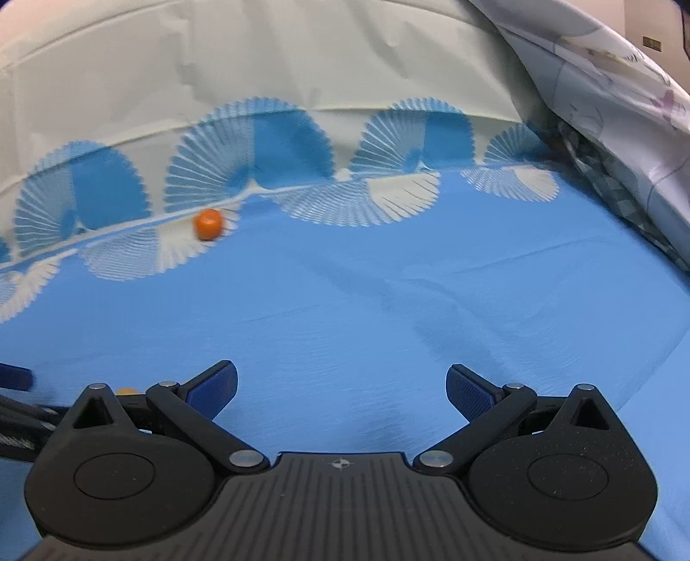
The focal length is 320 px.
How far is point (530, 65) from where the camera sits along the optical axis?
0.455 m

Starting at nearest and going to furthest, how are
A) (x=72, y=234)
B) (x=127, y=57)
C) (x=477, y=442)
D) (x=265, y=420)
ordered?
(x=477, y=442) → (x=265, y=420) → (x=127, y=57) → (x=72, y=234)

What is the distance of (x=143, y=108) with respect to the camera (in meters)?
0.347

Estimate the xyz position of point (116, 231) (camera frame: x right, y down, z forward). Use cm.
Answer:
(-34.5, -8.8, 40.0)

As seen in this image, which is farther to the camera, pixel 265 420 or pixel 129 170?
pixel 129 170

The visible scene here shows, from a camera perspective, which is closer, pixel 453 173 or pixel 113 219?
pixel 113 219

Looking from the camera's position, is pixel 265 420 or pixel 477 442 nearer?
pixel 477 442

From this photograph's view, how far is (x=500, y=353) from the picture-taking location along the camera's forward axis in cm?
23.8

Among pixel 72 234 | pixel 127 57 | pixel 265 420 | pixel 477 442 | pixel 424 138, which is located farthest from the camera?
pixel 424 138

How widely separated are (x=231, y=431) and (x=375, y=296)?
172mm

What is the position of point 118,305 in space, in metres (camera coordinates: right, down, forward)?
(-0.245, 0.018, 0.293)

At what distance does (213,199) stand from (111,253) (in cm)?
17.4

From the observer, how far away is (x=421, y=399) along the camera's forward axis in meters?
0.213

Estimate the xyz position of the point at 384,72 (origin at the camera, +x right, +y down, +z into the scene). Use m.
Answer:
(0.068, -0.349, 0.434)

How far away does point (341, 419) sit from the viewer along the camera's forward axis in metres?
0.205

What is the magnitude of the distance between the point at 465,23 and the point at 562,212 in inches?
15.72

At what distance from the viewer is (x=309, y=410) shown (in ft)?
0.695

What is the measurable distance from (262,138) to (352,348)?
1.122 feet

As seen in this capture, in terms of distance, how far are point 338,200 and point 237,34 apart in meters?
0.303

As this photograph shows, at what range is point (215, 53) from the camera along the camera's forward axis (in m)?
0.347

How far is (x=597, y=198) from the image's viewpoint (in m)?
0.479

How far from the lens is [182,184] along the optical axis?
419mm

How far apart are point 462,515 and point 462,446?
2.2cm
